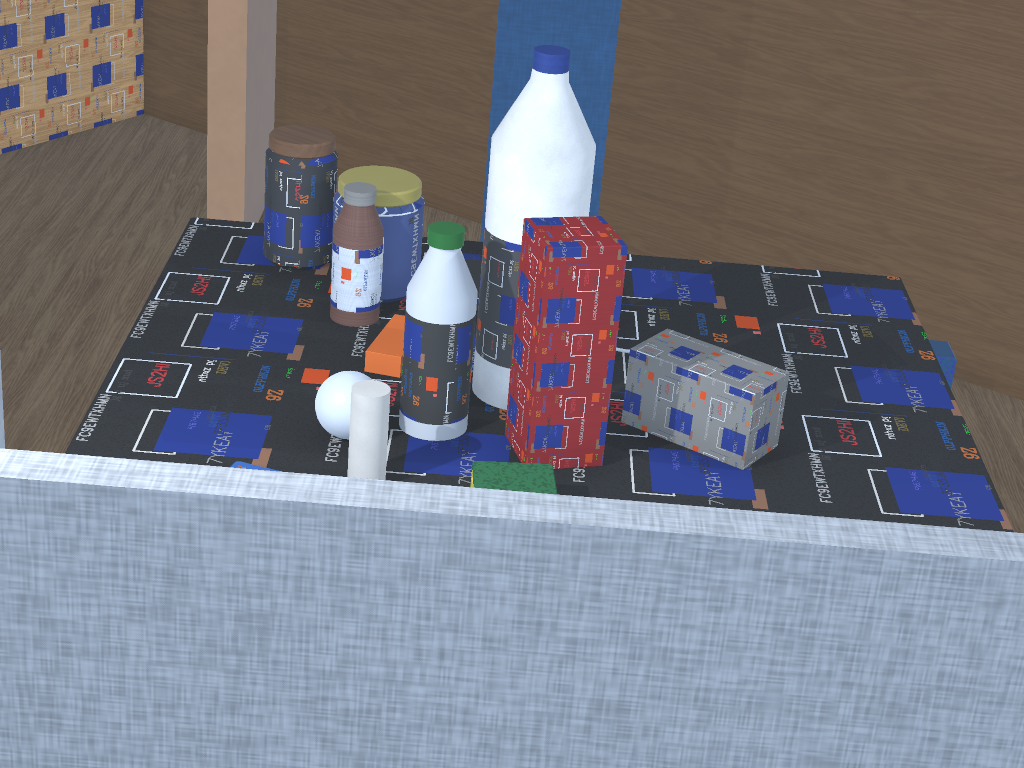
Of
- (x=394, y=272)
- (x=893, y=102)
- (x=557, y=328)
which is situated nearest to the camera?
(x=557, y=328)

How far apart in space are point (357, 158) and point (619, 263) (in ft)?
11.38

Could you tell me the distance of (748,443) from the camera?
4.839 ft

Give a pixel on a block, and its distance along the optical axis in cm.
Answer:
(387, 349), 159.4 cm

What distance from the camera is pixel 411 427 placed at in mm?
1489

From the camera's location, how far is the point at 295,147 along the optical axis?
173.4 cm

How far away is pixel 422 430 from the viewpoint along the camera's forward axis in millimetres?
1485

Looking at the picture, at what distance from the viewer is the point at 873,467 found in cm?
150.9

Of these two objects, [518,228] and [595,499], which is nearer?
[595,499]

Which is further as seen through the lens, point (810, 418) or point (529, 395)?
point (810, 418)

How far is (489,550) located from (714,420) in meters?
0.89

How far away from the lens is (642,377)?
151.7 centimetres

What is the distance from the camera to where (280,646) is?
637 millimetres

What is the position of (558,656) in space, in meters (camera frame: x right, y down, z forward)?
(0.017, 0.098, 0.636)

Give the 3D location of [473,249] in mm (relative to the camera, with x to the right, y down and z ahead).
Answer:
(-41, -143, 1883)

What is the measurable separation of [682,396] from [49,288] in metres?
2.80

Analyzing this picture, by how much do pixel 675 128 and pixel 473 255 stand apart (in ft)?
7.89

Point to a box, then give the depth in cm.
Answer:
(564,340), 140.7 cm

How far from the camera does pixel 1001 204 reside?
3788 mm
